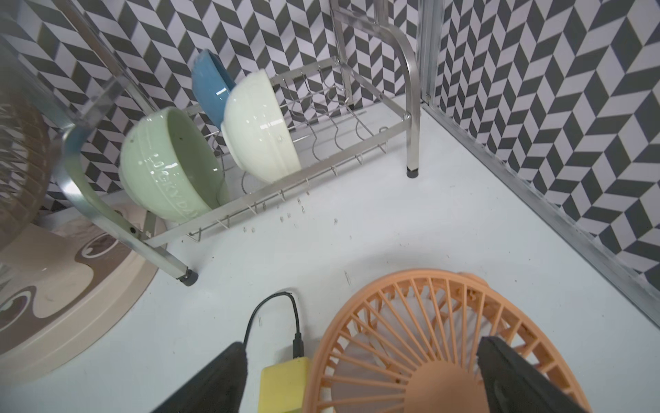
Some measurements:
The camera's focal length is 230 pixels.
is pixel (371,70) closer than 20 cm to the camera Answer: No
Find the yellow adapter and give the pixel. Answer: (284,382)
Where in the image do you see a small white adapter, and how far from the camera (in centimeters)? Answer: Small white adapter not visible
